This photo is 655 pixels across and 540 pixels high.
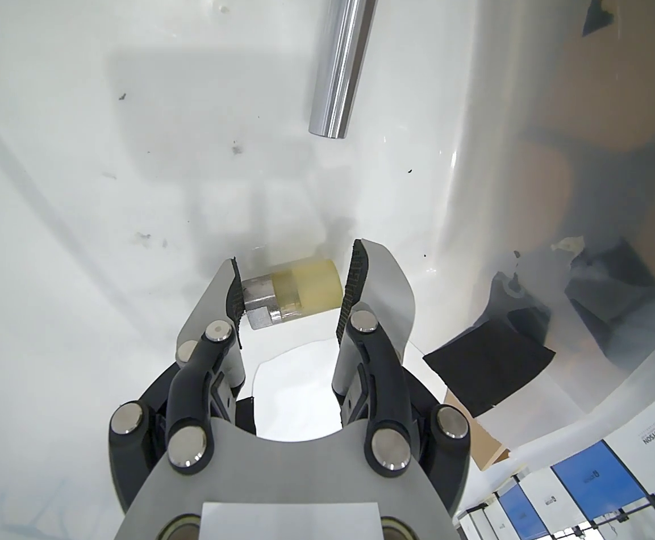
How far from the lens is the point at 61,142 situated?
80 millimetres

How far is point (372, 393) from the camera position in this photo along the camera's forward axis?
0.071 m

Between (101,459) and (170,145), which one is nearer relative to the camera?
(170,145)

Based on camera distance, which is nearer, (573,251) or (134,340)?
(573,251)

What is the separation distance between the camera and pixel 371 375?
0.245 feet

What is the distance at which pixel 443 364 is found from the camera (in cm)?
12.8

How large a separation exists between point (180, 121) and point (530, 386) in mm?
170

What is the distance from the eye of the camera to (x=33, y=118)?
0.073 meters

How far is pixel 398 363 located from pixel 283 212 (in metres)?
0.076

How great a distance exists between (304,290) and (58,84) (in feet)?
0.380

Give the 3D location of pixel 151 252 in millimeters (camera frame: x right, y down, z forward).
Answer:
(-80, -8, 114)

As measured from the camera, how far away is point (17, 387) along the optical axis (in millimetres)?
150

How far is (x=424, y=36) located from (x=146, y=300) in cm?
16.3

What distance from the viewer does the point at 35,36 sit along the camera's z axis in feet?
0.200

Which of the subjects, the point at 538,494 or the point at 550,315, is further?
the point at 538,494

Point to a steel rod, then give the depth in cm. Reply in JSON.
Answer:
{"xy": [346, 44], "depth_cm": 7.9}

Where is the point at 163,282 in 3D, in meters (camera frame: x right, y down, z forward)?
(-0.081, 0.006, 0.125)

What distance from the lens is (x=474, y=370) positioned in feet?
0.404

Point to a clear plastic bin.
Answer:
[494,141]
